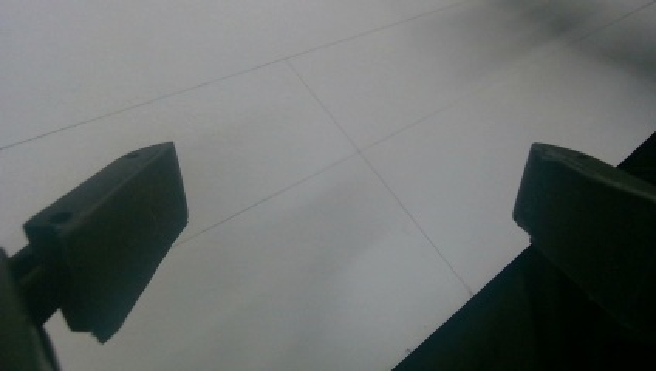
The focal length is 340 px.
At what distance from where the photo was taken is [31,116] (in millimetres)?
186

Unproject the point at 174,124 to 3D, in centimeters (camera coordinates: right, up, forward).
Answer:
(-9.2, 3.7, 20.2)

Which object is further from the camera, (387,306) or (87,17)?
(87,17)

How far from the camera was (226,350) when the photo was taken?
15.0 centimetres

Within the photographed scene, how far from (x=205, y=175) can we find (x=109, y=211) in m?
0.131

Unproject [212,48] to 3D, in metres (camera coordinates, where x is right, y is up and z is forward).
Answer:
(-0.081, 0.097, 0.237)

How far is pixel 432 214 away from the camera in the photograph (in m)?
0.207

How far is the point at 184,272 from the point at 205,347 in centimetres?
3.6

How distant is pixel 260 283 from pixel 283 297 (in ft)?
0.044

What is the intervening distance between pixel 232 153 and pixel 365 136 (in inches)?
3.43

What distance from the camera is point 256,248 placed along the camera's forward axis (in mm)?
175

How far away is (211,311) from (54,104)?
15.2cm

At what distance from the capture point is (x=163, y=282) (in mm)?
159

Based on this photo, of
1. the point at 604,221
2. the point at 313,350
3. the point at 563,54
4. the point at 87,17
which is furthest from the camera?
the point at 563,54

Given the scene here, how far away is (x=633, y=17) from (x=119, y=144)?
0.532m

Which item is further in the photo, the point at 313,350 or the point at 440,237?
the point at 440,237

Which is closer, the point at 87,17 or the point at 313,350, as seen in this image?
the point at 313,350

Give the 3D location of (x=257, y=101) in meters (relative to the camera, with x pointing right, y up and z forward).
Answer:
(-0.046, 0.056, 0.222)

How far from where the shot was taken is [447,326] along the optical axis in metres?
0.176

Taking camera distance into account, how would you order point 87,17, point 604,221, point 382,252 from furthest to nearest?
point 87,17
point 382,252
point 604,221

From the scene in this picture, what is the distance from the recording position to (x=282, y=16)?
267 millimetres

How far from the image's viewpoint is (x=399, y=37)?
0.283 m

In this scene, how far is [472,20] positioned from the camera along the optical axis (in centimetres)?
31.5
